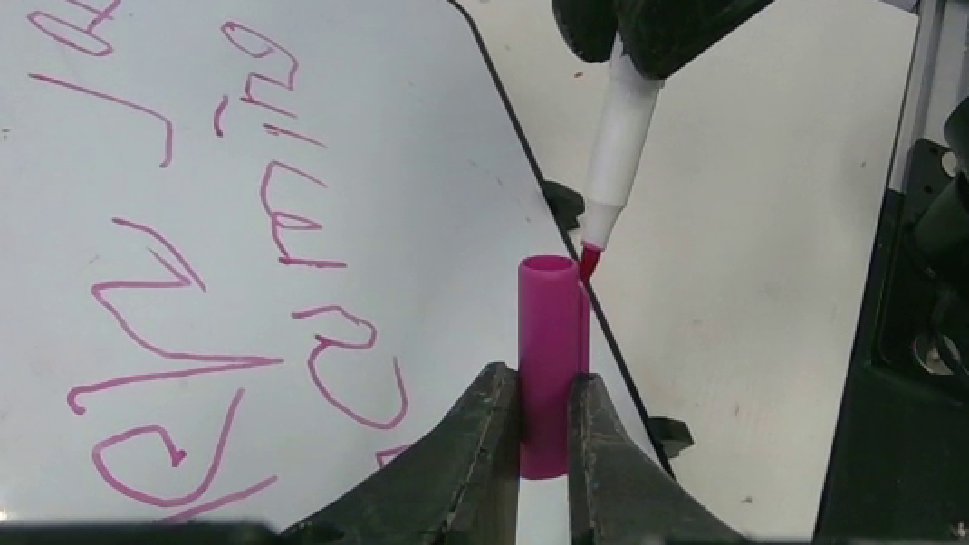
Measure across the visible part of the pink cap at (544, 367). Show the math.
Physical size ~ 1.2 cm
Edge pixels: (518, 367), (587, 367)
Size in the image = 587 - 518 = 69 px
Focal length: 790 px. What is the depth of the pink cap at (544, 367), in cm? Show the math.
Depth = focal length * physical size / size in the image = 790 * 1.2 / 69 = 13.7 cm
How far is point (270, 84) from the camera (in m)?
0.354
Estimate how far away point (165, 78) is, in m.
0.316
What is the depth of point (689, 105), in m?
0.552
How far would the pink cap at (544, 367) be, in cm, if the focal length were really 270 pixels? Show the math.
Depth = focal length * physical size / size in the image = 270 * 1.2 / 69 = 4.7 cm
